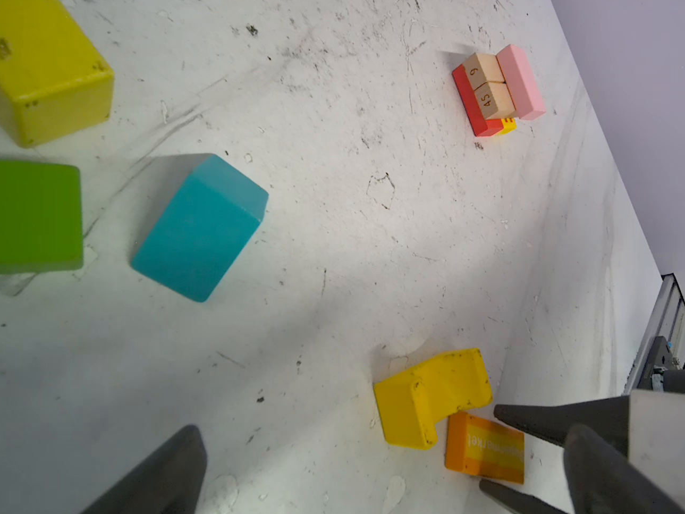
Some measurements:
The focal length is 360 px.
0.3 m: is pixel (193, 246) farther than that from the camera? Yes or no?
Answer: no
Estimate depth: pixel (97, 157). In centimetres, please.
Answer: approximately 14.8 cm
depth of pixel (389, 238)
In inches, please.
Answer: approximately 8.6 in
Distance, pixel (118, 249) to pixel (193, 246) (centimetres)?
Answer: approximately 2.6 cm
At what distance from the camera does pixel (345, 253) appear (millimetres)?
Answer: approximately 198 mm
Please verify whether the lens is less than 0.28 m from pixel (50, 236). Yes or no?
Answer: yes
